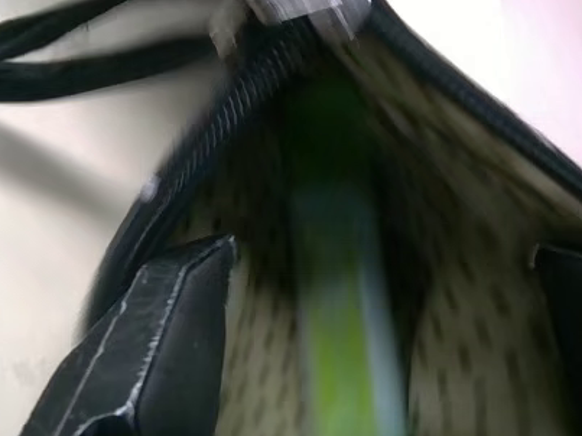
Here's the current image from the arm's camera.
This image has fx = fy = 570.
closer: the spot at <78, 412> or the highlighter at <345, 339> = spot at <78, 412>
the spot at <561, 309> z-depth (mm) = 89
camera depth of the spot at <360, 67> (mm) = 91
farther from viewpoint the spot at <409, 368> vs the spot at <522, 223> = spot at <409, 368>
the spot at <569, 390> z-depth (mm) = 89
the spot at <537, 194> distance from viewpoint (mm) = 86
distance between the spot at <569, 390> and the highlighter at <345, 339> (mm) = 49
